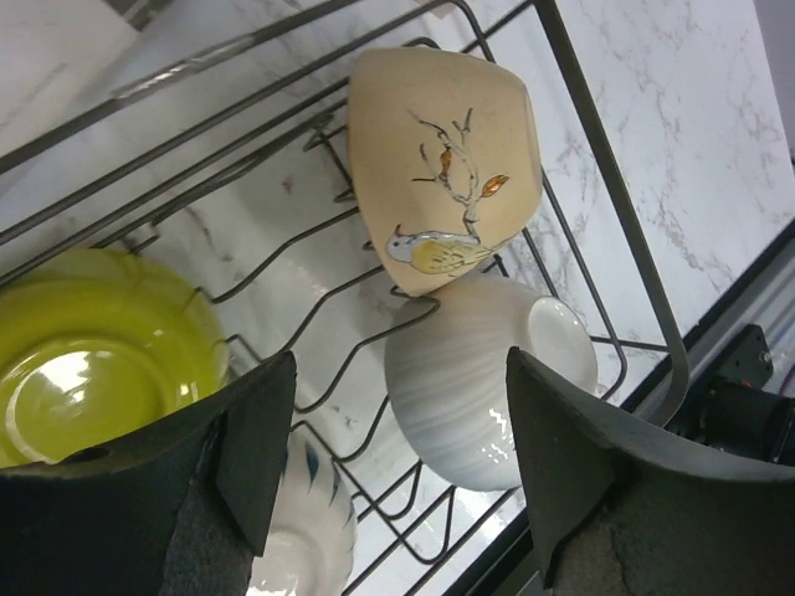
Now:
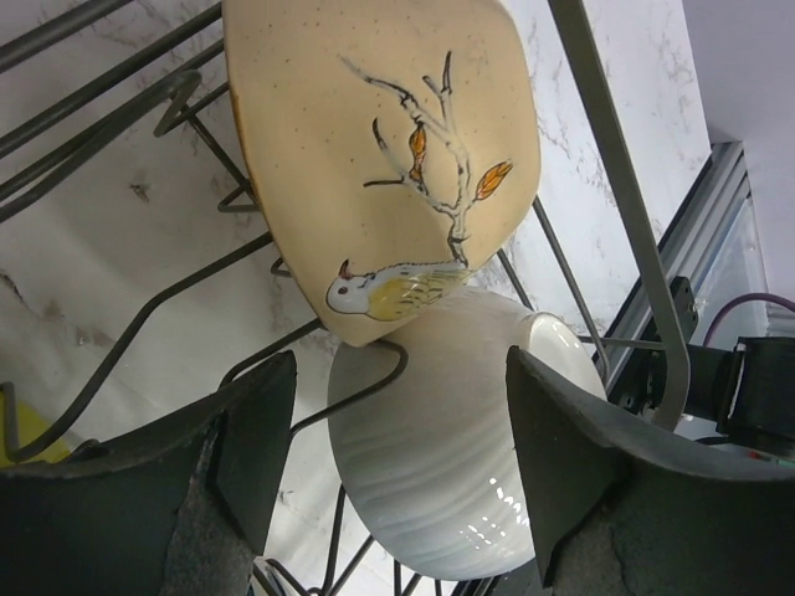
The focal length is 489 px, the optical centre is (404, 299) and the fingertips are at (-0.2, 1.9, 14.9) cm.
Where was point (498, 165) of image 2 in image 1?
[498, 176]
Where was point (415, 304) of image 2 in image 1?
[443, 264]
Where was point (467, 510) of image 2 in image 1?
[468, 417]
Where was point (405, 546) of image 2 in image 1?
[423, 441]
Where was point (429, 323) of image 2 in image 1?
[460, 289]
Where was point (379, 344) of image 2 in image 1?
[425, 297]
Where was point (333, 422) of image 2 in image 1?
[388, 347]
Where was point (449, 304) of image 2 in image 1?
[477, 280]
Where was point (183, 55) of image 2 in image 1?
[326, 103]
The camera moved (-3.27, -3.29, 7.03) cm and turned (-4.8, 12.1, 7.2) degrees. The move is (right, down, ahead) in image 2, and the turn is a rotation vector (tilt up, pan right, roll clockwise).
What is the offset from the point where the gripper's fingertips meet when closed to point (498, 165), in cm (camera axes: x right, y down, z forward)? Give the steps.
Same point in image 1: (498, 176)
Lens distortion: small
Corrected for the turn = (498, 176) rotated by (4.8, -12.1, -7.2) degrees = (376, 129)
Disparity in x = 376 - 498 = -122 px
Pixels from centre = 376 - 404 = -28 px
Depth = (focal length * move right - pixels from centre * move ahead) / disparity = (489 * (-3.27) - (-28) * 7.03) / (-122) = (-1599.03 - (-196.84)) / (-122) = -1402.19 / (-122) = 11.5 cm
Right of the camera = (x - centre x) * depth / focal length = (498 - 404) * 11.5 / 489 = 2.2 cm
Down from the camera = (y - centre y) * depth / focal length = (165 - 299) * 11.5 / 489 = -3.2 cm
Offset = (right, down, depth) - fingertips = (2.2, -3.2, 11.5) - (-0.2, 1.9, 14.9) = (2.4, -5.1, -3.4) cm
Would the fingertips close on that exact spot? no
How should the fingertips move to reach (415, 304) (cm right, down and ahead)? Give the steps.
Same point in image 1: (443, 264)
Lens distortion: small
Corrected for the turn = (443, 264) rotated by (4.8, -12.1, -7.2) degrees = (332, 224)
Disparity in x = 332 - 415 = -83 px
Pixels from centre = 332 - 404 = -72 px
Depth = (focal length * move right - pixels from centre * move ahead) / disparity = (489 * (-3.27) - (-72) * 7.03) / (-83) = (-1599.03 - (-506.16)) / (-83) = -1092.87 / (-83) = 13.2 cm
Right of the camera = (x - centre x) * depth / focal length = (415 - 404) * 13.2 / 489 = 0.3 cm
Down from the camera = (y - centre y) * depth / focal length = (304 - 299) * 13.2 / 489 = 0.1 cm
Offset = (right, down, depth) - fingertips = (0.3, 0.1, 13.2) - (-0.2, 1.9, 14.9) = (0.5, -1.8, -1.7) cm
Would the fingertips close on that exact spot? no
